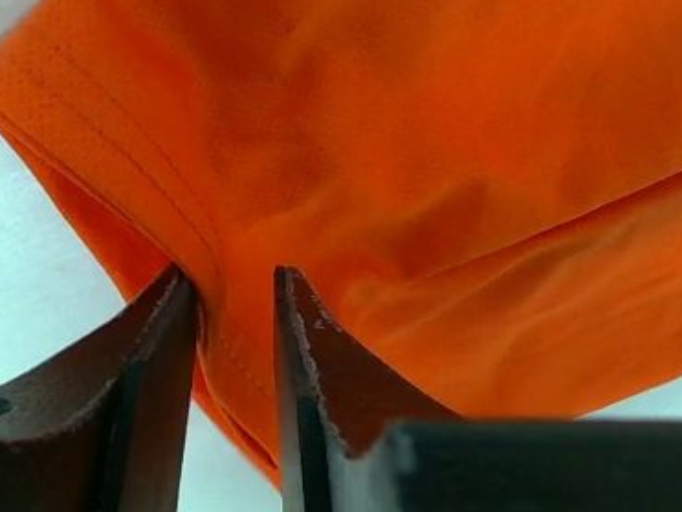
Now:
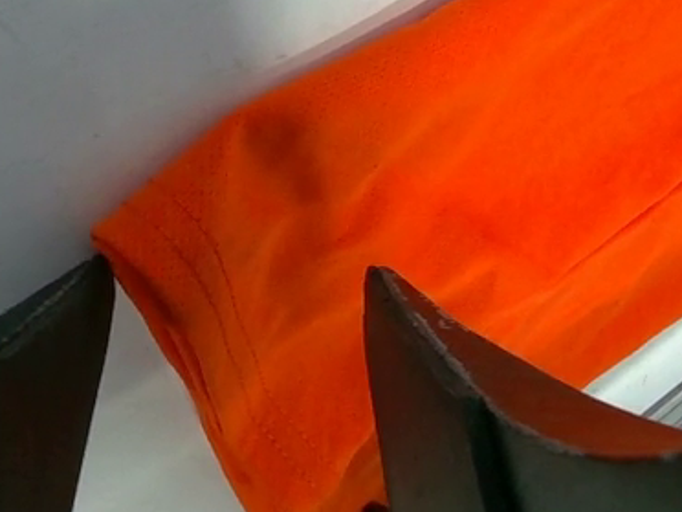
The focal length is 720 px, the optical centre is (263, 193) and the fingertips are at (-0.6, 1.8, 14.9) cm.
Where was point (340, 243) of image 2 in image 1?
[267, 121]
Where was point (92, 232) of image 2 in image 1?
out of view
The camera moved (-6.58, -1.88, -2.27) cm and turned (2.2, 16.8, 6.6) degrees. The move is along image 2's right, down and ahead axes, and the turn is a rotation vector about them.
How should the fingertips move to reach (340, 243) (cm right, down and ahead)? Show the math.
Match in image 1: (267, 121)
Lens distortion: small
With the camera's turn undone = (267, 121) rotated by (-2.2, -16.8, -6.6) degrees = (44, 159)
Disparity in x = 44 − 340 = -296 px
Pixels from centre = 44 − 263 = -219 px
Depth = (focal length × move right − pixels from centre × move ahead) ÷ disparity = (720 × (-6.58) − (-219) × (-2.27)) ÷ (-296) = (-4737.6 − 497.13) ÷ (-296) = -5234.73 ÷ (-296) = 17.7 cm
Right of the camera = (x − centre x) × depth ÷ focal length = (340 − 263) × 17.7 ÷ 720 = 1.9 cm
Down from the camera = (y − centre y) × depth ÷ focal length = (243 − 193) × 17.7 ÷ 720 = 1.2 cm
From the fingertips = (right, down, depth) − fingertips = (1.9, 1.2, 17.7) − (-0.6, 1.8, 14.9) = (2.5, -0.6, 2.8) cm
Would the fingertips close on that exact spot? no
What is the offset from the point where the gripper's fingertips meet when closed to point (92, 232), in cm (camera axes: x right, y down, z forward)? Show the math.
Match in image 1: out of view, so can't triangulate
Depth by eye ≈ 14.4 cm
Right of the camera = (x − centre x) × depth ÷ focal length = (92 − 263) × 14.4 ÷ 720 = -3.4 cm
Down from the camera = (y − centre y) × depth ÷ focal length = (232 − 193) × 14.4 ÷ 720 = 0.8 cm
From the fingertips = (right, down, depth) − fingertips = (-3.4, 0.8, 14.4) − (-0.6, 1.8, 14.9) = (-2.8, -1.0, -0.5) cm
Would the fingertips close on that exact spot? maybe
